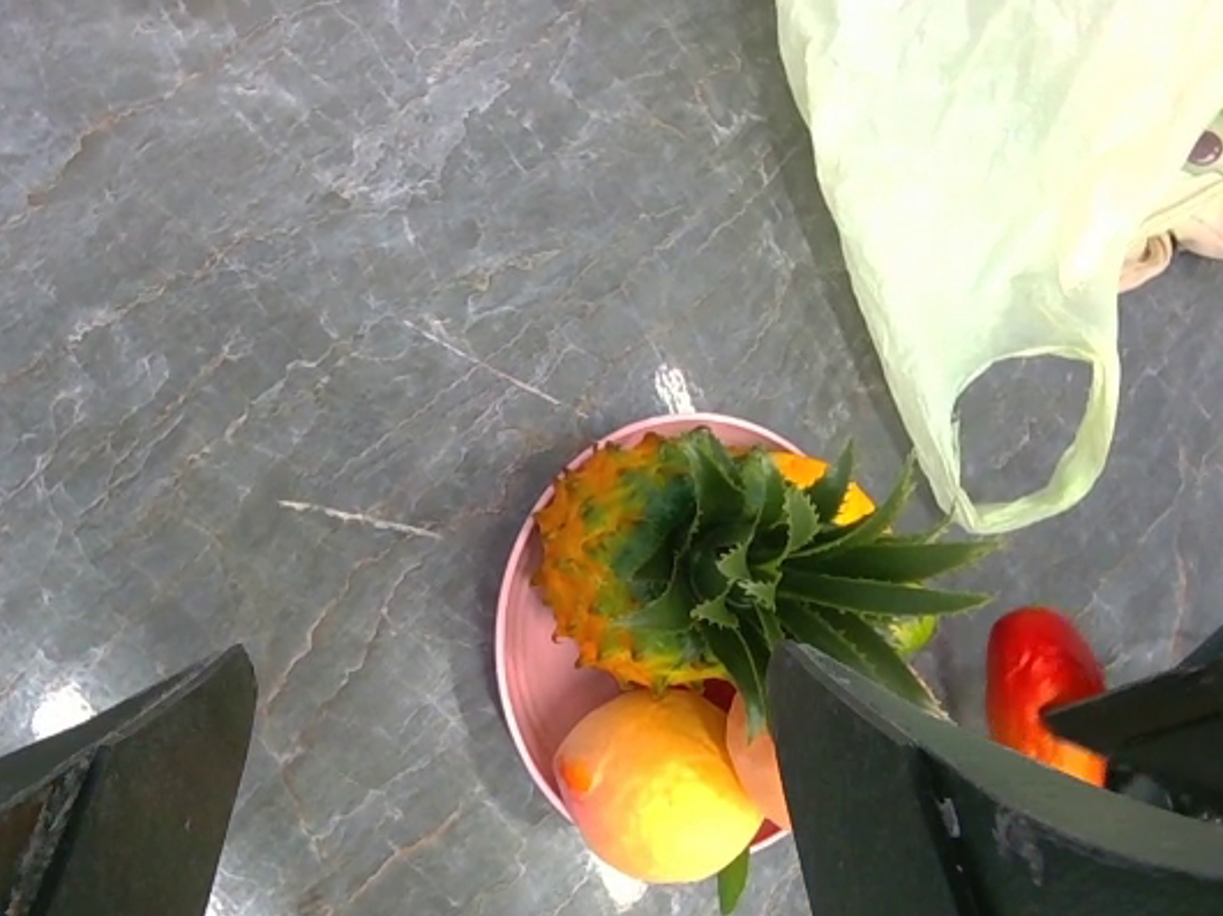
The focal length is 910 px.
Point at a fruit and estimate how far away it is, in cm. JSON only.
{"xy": [661, 811], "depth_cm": 33.1}
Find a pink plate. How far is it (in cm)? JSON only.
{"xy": [548, 691], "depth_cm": 38.9}
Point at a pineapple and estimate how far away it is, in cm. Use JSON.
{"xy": [693, 552], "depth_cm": 28.9}
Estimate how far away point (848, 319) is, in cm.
47.0
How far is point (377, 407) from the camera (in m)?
0.377
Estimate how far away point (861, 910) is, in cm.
11.0
